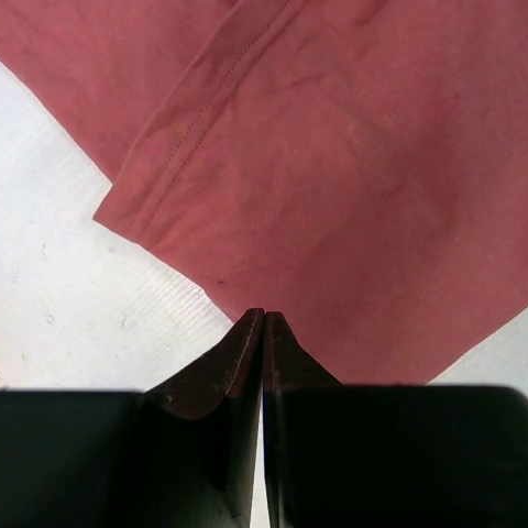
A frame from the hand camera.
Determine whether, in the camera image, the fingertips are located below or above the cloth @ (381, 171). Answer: Below.
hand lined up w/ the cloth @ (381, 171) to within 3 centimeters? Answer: Nope.
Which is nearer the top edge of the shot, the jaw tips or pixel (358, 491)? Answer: The jaw tips.
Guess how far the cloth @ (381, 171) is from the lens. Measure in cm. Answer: About 19.7 centimeters.
